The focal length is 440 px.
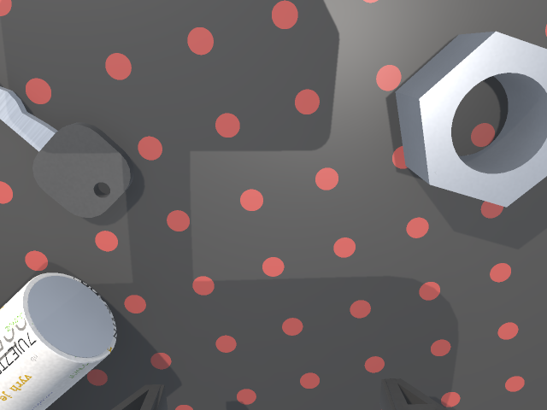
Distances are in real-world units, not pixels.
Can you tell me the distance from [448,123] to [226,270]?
0.217 feet

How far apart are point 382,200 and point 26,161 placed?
0.089 m

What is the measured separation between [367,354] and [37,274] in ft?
0.311

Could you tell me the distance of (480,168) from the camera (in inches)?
3.86

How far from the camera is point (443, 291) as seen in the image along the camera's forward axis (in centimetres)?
12.3

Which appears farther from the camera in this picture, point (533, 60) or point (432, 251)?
point (432, 251)

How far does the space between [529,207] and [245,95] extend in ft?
0.260

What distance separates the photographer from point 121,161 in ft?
0.345

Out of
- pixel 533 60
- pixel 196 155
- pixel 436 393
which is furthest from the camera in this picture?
pixel 436 393

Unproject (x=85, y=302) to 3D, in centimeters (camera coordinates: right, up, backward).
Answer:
(-4.8, -2.5, -11.3)

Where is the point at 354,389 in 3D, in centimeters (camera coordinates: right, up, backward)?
(2.4, -5.6, -13.3)

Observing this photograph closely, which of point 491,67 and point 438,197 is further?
point 438,197

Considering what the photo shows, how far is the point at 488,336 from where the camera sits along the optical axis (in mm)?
128

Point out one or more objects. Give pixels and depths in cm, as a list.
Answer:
- nut (441, 98): 8.9 cm
- key (71, 160): 10.5 cm
- battery (50, 340): 9.7 cm

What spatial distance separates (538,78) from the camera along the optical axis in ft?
0.288

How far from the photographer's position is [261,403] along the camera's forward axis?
0.134m

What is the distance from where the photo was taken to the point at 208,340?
0.414 feet

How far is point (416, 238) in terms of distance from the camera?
11.7 cm
